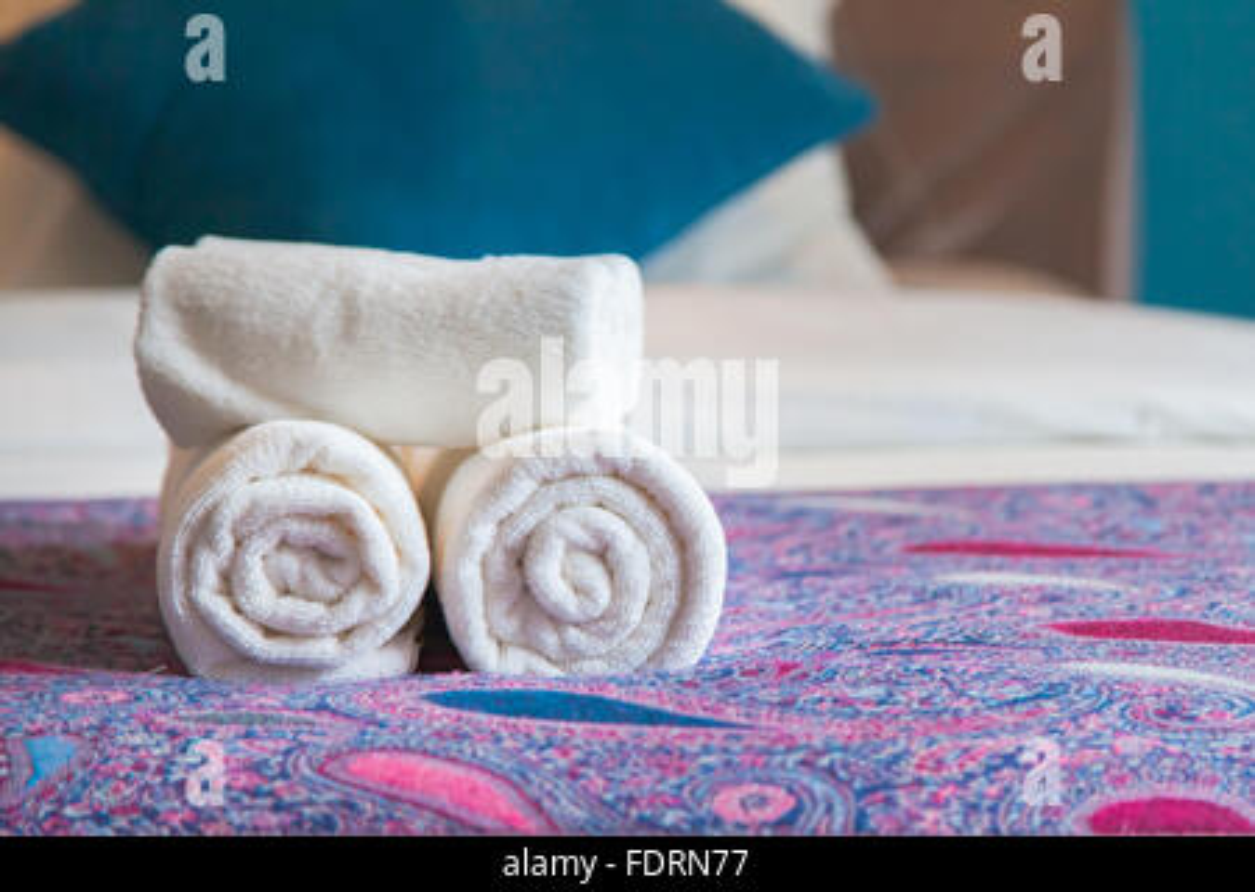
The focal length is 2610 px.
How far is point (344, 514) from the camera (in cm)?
106.1
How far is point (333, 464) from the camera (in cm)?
107.0
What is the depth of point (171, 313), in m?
1.114
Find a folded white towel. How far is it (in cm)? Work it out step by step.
Position in the image: (375, 338)
Edges: (140, 338), (637, 338)
Apparent size = 637 − 140 = 497 px
Physical size ≈ 21.0 cm
Distance = focal length × physical size ÷ apparent size = 2610 × 21.0 ÷ 497 = 110.3 cm
